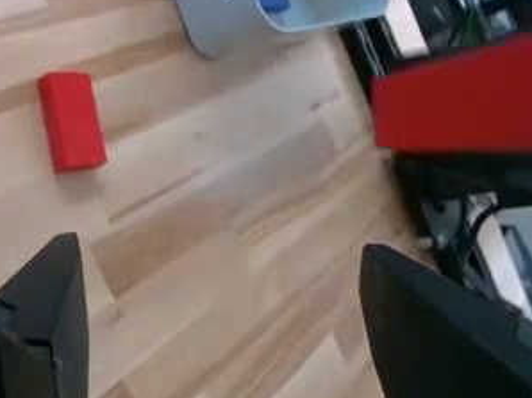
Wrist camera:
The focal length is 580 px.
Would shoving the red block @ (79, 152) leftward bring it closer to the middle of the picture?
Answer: no
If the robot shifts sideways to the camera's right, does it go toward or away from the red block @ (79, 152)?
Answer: away from
